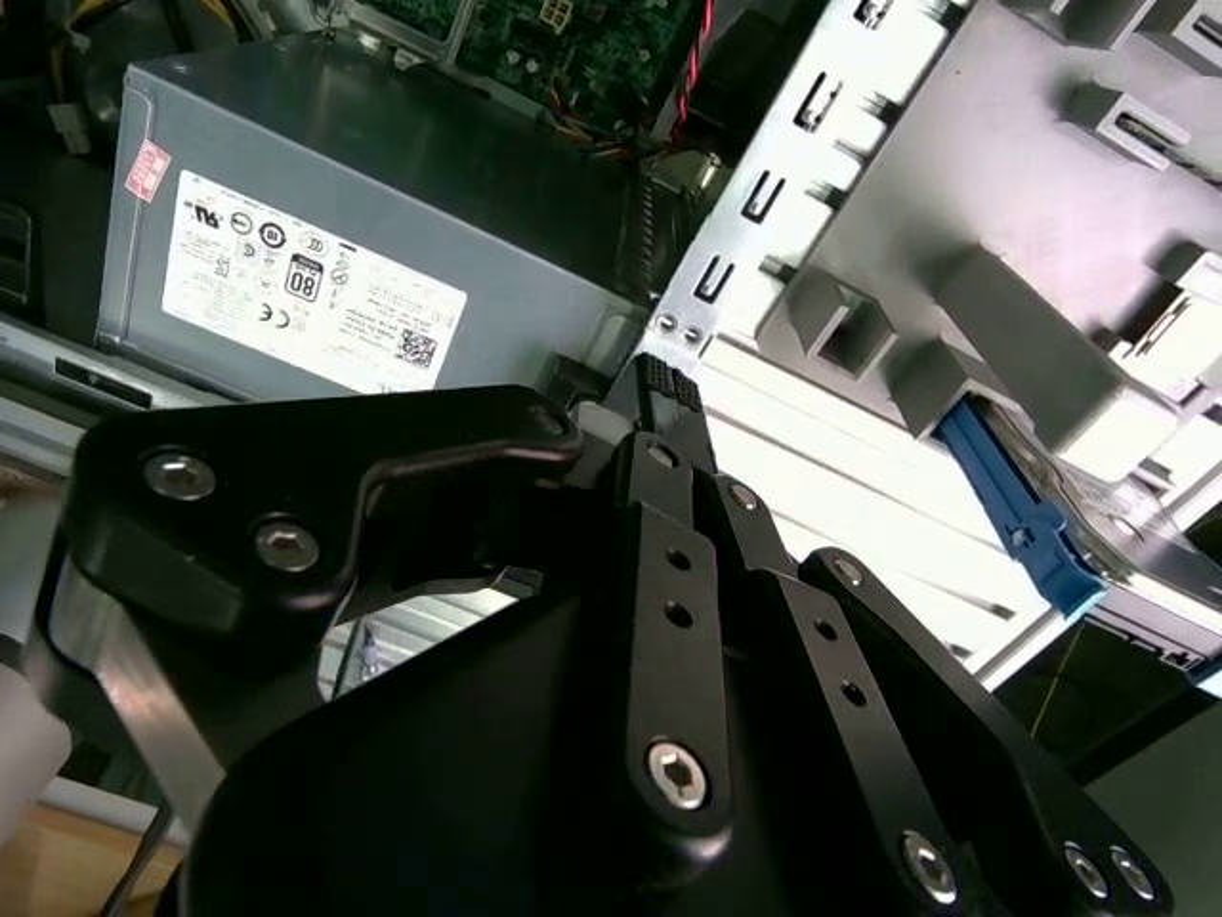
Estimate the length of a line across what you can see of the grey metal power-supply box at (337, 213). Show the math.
Physical size ≈ 16.7 cm
Opposite edges: (109, 225), (633, 198)
Size in pixels = sqrt((633 - 109)^2 + (225 - 198)^2) = 525 px
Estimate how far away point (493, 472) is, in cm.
10.3
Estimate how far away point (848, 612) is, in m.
0.112
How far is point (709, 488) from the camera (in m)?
0.130
